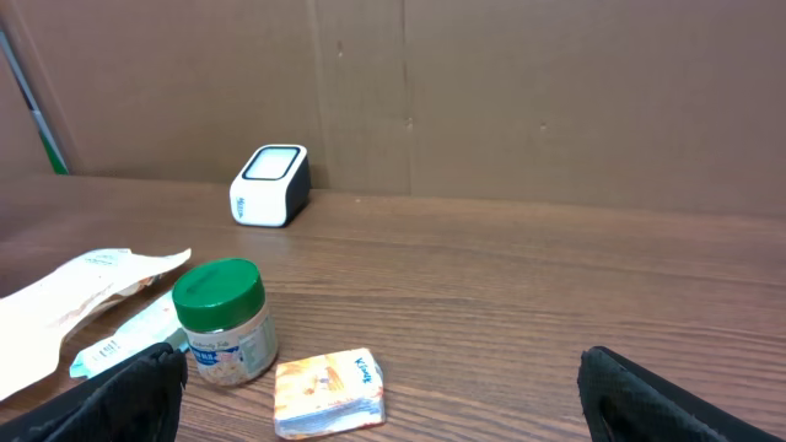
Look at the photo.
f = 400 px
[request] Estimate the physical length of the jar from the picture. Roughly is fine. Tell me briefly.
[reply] Taking its longest dimension, the jar measures about 4 in.
